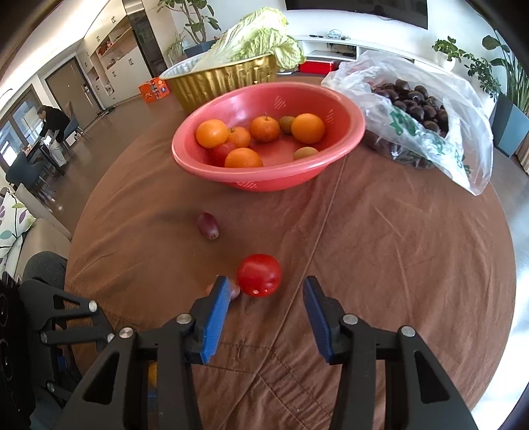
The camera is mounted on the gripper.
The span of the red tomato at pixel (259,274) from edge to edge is 3 cm.
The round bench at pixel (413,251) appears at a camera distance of 14 cm.
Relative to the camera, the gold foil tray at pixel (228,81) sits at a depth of 25 cm.
